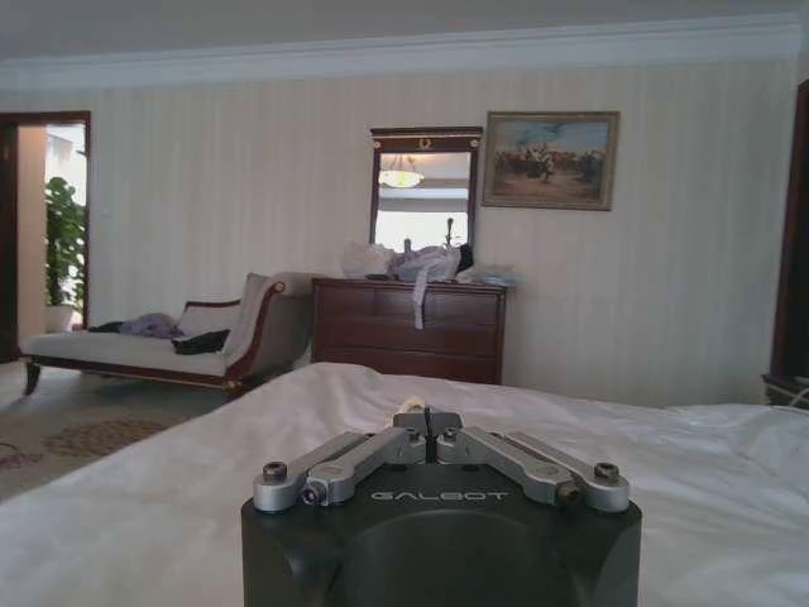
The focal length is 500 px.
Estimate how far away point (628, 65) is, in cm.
304.5
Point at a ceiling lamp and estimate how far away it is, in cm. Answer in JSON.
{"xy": [395, 176], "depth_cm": 334.0}
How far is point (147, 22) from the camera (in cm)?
323.5
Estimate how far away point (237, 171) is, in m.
3.661
